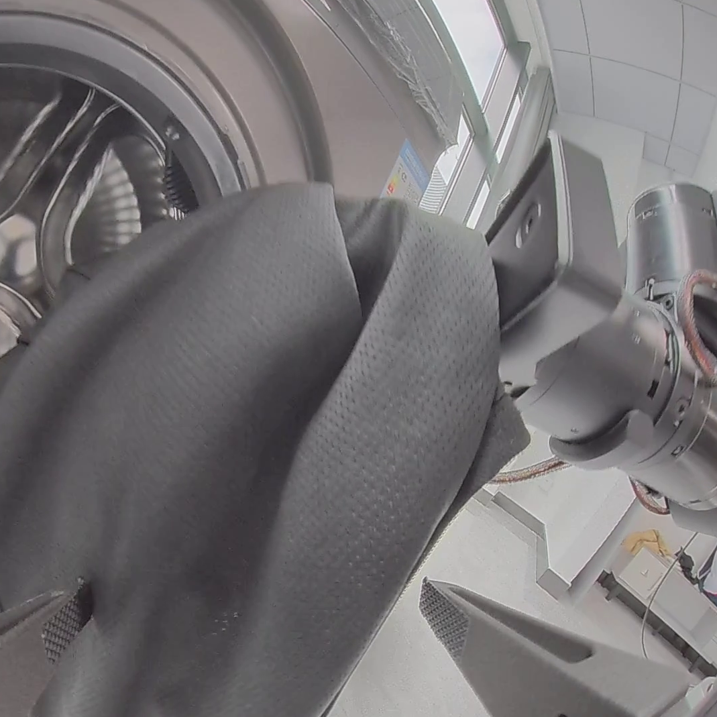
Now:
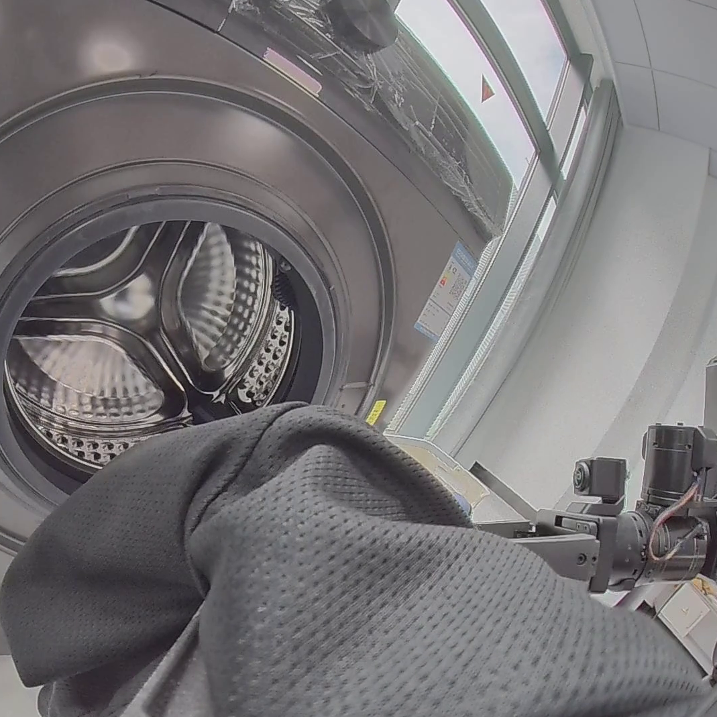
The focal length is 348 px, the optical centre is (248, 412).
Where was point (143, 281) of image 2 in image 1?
[25, 226]
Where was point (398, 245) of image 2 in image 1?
[332, 122]
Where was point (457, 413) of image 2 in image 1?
hidden
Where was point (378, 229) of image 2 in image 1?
[303, 93]
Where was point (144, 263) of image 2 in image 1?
[25, 199]
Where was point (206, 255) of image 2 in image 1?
[103, 193]
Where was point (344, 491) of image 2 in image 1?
moved
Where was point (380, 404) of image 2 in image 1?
hidden
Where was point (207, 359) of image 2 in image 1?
hidden
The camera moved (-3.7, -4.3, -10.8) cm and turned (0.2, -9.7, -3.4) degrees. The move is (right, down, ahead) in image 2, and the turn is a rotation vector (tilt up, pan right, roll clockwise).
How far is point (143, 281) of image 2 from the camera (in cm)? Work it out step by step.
Same point in image 1: (25, 226)
Lens distortion: too large to triangulate
Depth ~ 48.4 cm
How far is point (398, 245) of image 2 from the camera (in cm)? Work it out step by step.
Same point in image 1: (332, 122)
Lens distortion: too large to triangulate
Depth ~ 29.3 cm
